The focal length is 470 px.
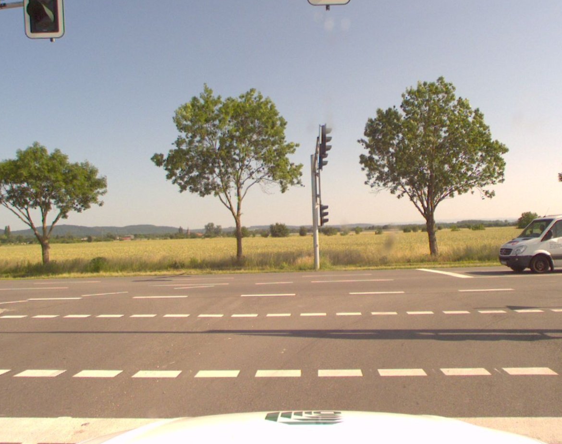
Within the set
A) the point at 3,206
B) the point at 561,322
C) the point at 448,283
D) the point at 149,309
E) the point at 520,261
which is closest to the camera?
the point at 561,322

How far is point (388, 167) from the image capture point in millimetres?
36119

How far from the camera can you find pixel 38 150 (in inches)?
1309

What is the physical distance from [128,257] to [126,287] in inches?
998

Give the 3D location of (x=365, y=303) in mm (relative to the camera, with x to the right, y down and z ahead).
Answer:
(1910, 1821, 10364)

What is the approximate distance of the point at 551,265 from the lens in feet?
56.8

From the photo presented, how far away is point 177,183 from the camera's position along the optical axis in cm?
3559

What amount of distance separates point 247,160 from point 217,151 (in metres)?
4.31

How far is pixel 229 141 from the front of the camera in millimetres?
31088

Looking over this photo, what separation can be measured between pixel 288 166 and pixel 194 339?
29776 millimetres

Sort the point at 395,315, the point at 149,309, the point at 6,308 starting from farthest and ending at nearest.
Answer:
1. the point at 6,308
2. the point at 149,309
3. the point at 395,315

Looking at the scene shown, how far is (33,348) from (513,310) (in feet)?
27.3

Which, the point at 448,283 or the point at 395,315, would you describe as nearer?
the point at 395,315

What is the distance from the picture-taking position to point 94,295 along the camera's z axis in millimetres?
13906

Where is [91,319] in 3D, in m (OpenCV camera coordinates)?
(-3.60, 1.84, 8.96)

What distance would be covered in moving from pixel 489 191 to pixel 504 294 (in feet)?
76.2

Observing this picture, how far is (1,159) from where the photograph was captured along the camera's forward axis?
119 feet

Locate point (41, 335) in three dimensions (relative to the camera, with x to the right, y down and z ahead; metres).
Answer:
(-3.88, 1.83, 7.67)

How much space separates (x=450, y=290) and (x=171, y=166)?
22.3m

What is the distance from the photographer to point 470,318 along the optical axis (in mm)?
8180

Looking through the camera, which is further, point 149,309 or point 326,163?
point 326,163

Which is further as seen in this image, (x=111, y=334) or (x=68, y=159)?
(x=68, y=159)

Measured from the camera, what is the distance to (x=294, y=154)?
33.8 m
